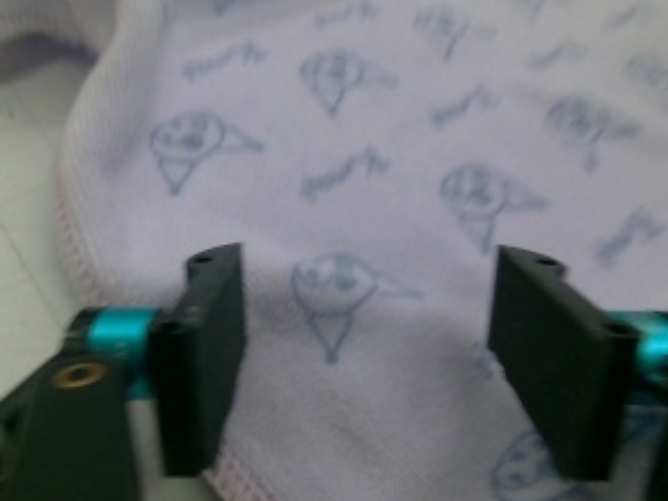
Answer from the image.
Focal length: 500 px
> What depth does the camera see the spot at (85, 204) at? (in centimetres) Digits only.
9.8
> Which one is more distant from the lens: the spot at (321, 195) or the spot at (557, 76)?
spot at (557, 76)
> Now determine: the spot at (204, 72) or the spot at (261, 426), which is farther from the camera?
spot at (204, 72)
